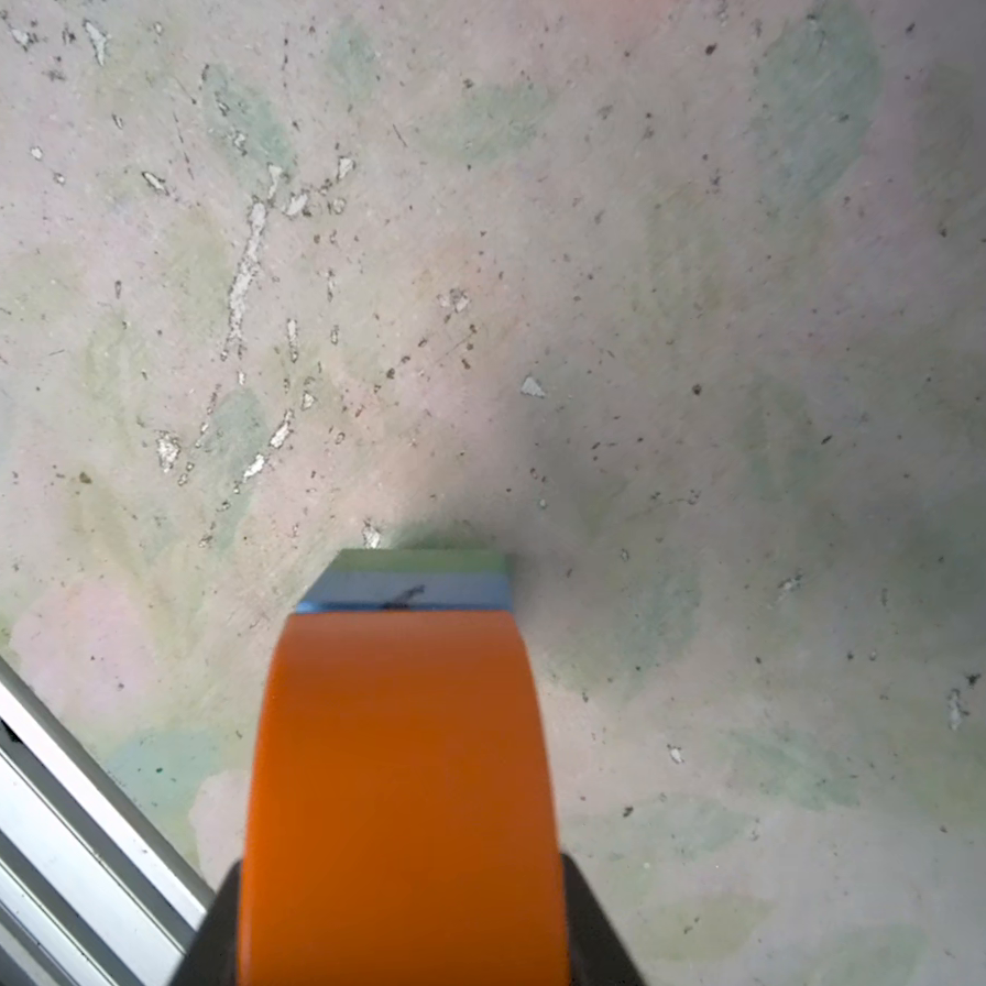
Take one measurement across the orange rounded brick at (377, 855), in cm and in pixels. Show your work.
Real size: about 3.1 cm
Edge pixels: (245, 855), (558, 855)
Size in pixels = 558 - 245 = 313 px
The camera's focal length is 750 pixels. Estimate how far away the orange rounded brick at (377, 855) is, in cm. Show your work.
Distance = focal length * real size / size in pixels = 750 * 3.1 / 313 = 7.4 cm
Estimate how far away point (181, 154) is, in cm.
21.0
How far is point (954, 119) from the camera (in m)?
0.189
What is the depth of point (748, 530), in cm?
21.2
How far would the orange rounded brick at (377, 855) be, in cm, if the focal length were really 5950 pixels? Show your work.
Distance = focal length * real size / size in pixels = 5950 * 3.1 / 313 = 58.9 cm
